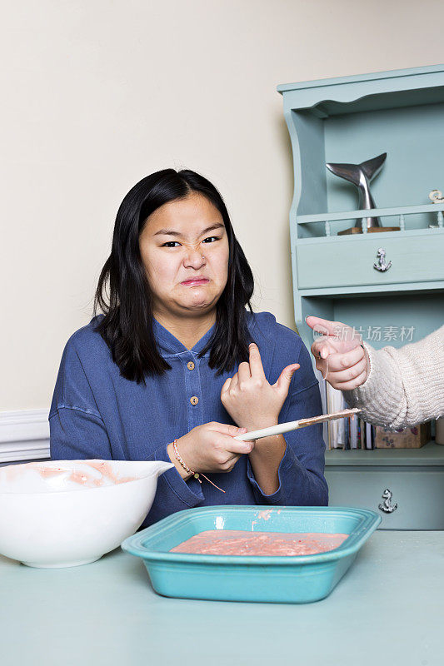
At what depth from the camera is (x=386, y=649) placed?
0.67m

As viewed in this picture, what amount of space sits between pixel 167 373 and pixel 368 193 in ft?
3.96

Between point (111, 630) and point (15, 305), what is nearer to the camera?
point (111, 630)

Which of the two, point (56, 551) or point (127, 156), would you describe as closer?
point (56, 551)

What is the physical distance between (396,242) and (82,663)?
1710 millimetres

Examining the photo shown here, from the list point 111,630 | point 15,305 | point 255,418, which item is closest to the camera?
point 111,630

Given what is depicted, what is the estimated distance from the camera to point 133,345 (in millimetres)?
1426

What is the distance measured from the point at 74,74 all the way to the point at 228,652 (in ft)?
5.73

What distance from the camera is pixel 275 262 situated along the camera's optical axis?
7.98 feet

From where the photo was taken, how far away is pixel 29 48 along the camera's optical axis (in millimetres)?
1929

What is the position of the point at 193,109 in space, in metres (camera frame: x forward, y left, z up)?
(2.31, 0.09, 0.71)

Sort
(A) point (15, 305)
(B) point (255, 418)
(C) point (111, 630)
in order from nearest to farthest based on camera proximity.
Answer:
(C) point (111, 630) < (B) point (255, 418) < (A) point (15, 305)

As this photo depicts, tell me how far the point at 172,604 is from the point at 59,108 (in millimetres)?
1555

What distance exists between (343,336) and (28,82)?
125 centimetres

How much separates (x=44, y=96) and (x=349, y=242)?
3.17ft

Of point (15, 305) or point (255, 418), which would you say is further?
point (15, 305)

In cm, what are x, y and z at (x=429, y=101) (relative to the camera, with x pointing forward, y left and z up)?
(238, -68, 76)

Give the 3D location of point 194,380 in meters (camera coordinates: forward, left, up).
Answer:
(1.44, 0.05, -0.09)

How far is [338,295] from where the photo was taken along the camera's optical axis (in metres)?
2.28

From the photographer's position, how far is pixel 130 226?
148 cm

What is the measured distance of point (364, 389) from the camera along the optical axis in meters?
1.22

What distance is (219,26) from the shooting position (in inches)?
93.0

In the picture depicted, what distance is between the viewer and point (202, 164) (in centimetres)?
233
